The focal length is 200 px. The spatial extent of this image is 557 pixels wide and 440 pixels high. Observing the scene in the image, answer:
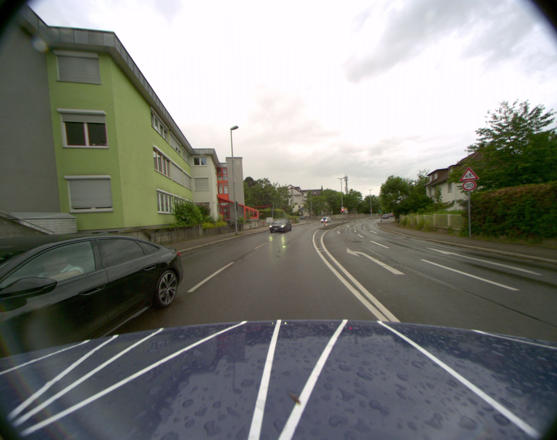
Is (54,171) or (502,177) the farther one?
(502,177)

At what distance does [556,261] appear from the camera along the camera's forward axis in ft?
20.5

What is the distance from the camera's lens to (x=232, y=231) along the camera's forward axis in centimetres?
2319

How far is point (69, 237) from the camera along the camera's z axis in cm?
971

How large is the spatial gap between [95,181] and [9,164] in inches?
101

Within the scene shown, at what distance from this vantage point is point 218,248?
38.8ft

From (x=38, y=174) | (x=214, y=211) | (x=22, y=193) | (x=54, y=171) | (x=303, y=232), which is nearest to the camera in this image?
(x=22, y=193)

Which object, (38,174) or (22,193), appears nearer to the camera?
(22,193)

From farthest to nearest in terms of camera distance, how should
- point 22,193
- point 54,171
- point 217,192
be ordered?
point 217,192, point 54,171, point 22,193

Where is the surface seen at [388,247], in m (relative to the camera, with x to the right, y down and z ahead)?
(6.02, 1.38, 10.79)

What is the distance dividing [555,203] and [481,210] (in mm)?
3439

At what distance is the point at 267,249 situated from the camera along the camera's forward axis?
429 inches

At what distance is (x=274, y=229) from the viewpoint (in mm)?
22561

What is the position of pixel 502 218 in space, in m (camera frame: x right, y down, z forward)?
(11.09, -0.20, 9.72)

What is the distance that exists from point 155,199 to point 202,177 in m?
12.2

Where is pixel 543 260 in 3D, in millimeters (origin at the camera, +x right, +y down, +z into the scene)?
(8664, 1270, 6422)

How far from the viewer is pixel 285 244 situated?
505 inches

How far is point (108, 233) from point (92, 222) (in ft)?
2.83

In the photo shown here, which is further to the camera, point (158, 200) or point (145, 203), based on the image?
point (158, 200)

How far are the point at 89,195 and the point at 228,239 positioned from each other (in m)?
8.64

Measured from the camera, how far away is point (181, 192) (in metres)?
20.8

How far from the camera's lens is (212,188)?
26117mm

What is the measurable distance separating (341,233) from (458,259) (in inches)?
515
